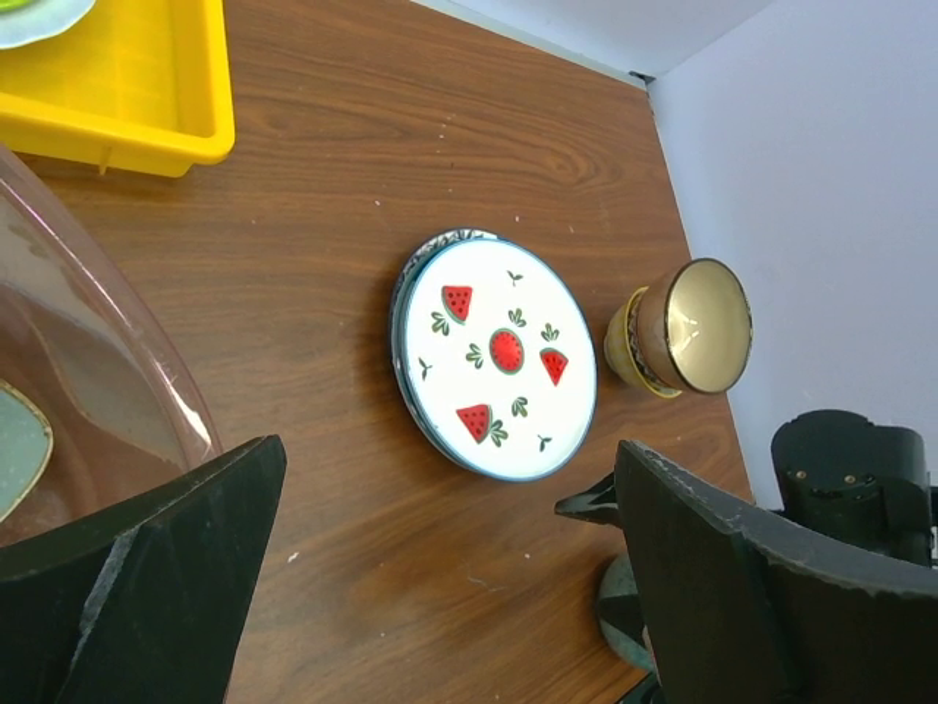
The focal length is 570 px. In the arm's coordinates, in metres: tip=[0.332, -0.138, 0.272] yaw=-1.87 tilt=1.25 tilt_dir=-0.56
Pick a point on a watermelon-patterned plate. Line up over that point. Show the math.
Watermelon-patterned plate: pixel (490, 333)
Where the gripper would land: (195, 503)
Error right in the picture: about 0.205 m
Error up in the picture: about 0.147 m
Picture right, in the arm's axes = (cos(yaw), sin(yaw)) = (cos(-1.87), sin(-1.87)) = (-0.295, -0.956)
Picture up, in the arm's axes = (-sin(yaw), cos(yaw)) = (0.956, -0.295)
Move = error right * picture right + error up * picture up = 0.205 * (-0.295, -0.956) + 0.147 * (0.956, -0.295) = (0.080, -0.239) m
Target = tip + move = (0.332, -0.138) + (0.080, -0.239) = (0.412, -0.377) m
Length of the move = sqrt(0.080^2 + (-0.239)^2) = 0.252 m
Already lined up (within 0.02 m)? 0.252 >= 0.02, so no
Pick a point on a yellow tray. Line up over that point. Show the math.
Yellow tray: pixel (128, 91)
Where the gripper would land: (195, 503)
Error right in the picture: about -0.080 m
Error up in the picture: about 0.256 m
Picture right, in the arm's axes = (cos(yaw), sin(yaw)) = (cos(-1.87), sin(-1.87)) = (-0.295, -0.956)
Picture up, in the arm's axes = (-sin(yaw), cos(yaw)) = (0.956, -0.295)
Move = error right * picture right + error up * picture up = -0.080 * (-0.295, -0.956) + 0.256 * (0.956, -0.295) = (0.268, 0.001) m
Target = tip + move = (0.332, -0.138) + (0.268, 0.001) = (0.600, -0.137) m
Length of the move = sqrt(0.268^2 + 0.001^2) = 0.268 m
Already lined up (within 0.02 m)? 0.268 >= 0.02, so no
